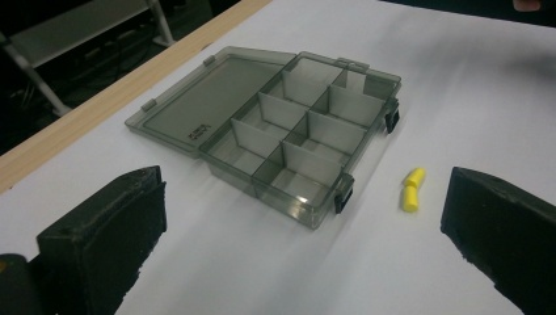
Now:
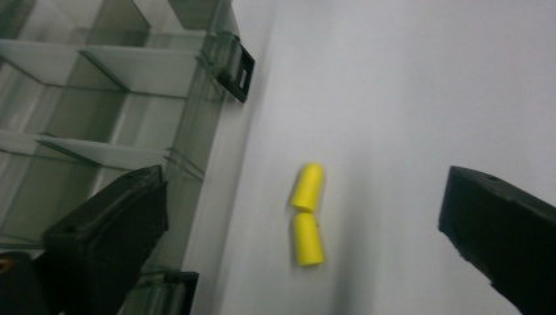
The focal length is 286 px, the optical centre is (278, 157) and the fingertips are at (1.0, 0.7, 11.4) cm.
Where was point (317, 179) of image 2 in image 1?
[422, 174]
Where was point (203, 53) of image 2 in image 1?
[385, 103]
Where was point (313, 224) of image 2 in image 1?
[416, 191]
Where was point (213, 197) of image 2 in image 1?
[361, 170]
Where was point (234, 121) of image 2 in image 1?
[380, 141]
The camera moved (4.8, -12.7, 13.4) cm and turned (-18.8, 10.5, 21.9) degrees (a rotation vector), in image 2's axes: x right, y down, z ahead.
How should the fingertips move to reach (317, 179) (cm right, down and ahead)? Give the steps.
Same point in image 1: (422, 174)
Lens distortion: small
Corrected for the turn = (422, 174) rotated by (18.8, -10.5, -21.9) degrees = (347, 37)
Shift in y = 37 - 179 = -142 px
Pixels from centre = 37 - 157 = -120 px
Depth = (focal length × move down - pixels from centre × move ahead) / shift = (286 × (-12.7) - (-120) × 13.4) / (-142) = (-3632.2 - (-1608)) / (-142) = -2024.2 / (-142) = 14.3 cm
Right of the camera = (x - centre x) × depth / focal length = (317 - 278) × 14.3 / 286 = 2.0 cm
Down from the camera = (y - centre y) × depth / focal length = (179 - 157) × 14.3 / 286 = 1.1 cm
From the fingertips = (right, down, depth) - fingertips = (2.0, 1.1, 14.3) - (1.0, 0.7, 11.4) = (1.0, 0.4, 2.9) cm
If I closed now, would that point be between the fingertips? no
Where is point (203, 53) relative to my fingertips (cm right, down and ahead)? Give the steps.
Same point in image 1: (385, 103)
Lens distortion: small
Corrected for the turn = (385, 103) rotated by (18.8, -10.5, -21.9) degrees = (291, -29)
Shift in x = 291 - 203 = 88 px
Pixels from centre = 291 - 278 = 13 px
Depth = (focal length × move right - pixels from centre × move ahead) / shift = (286 × 4.8 - 13 × 13.4) / 88 = (1372.8 - 174.2) / 88 = 1198.6 / 88 = 13.6 cm
Right of the camera = (x - centre x) × depth / focal length = (203 - 278) × 13.6 / 286 = -3.6 cm
Down from the camera = (y - centre y) × depth / focal length = (53 - 157) × 13.6 / 286 = -4.9 cm
From the fingertips = (right, down, depth) - fingertips = (-3.6, -4.9, 13.6) - (1.0, 0.7, 11.4) = (-4.6, -5.6, 2.2) cm
If I closed now, would that point be between the fingertips? no
